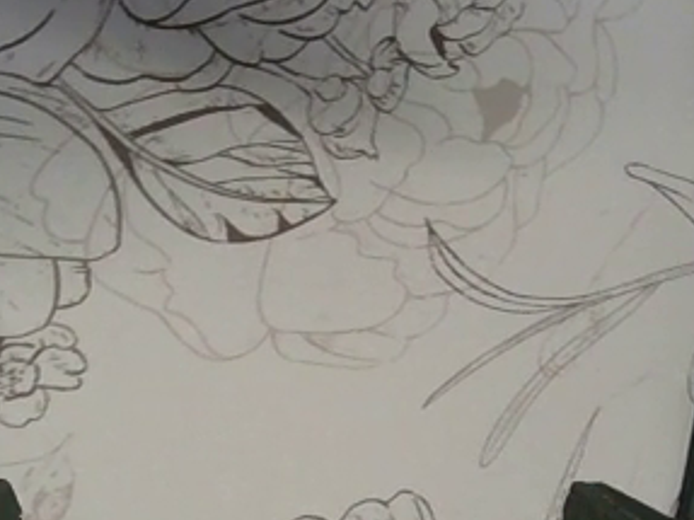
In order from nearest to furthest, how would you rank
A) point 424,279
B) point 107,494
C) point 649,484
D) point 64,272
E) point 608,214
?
point 64,272 → point 107,494 → point 424,279 → point 608,214 → point 649,484

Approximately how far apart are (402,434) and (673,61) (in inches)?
4.11

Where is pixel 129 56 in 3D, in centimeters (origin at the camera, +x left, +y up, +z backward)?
(3.5, 3.2, -15.6)

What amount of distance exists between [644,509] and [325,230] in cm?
8.9

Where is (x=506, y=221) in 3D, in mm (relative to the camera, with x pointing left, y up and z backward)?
(-35, 8, -216)

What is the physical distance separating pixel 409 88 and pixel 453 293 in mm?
51

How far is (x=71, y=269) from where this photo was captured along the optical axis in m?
0.165

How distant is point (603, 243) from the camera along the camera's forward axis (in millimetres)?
236

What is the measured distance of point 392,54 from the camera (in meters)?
0.183

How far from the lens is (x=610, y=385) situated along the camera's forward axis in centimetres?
26.4

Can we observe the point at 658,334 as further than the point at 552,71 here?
Yes

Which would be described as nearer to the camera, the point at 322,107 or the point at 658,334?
the point at 322,107

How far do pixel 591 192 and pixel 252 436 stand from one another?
0.096 meters

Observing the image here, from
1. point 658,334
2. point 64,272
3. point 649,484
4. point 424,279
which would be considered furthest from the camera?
point 649,484

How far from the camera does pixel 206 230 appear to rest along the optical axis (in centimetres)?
17.6

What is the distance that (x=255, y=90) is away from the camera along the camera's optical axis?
171 mm

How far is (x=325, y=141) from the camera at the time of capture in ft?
0.598

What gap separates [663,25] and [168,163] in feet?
0.380

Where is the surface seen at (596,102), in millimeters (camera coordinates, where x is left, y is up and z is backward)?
(-54, 34, -215)

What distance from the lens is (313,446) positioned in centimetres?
21.4

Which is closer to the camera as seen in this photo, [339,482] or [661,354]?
[339,482]

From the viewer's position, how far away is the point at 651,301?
256mm
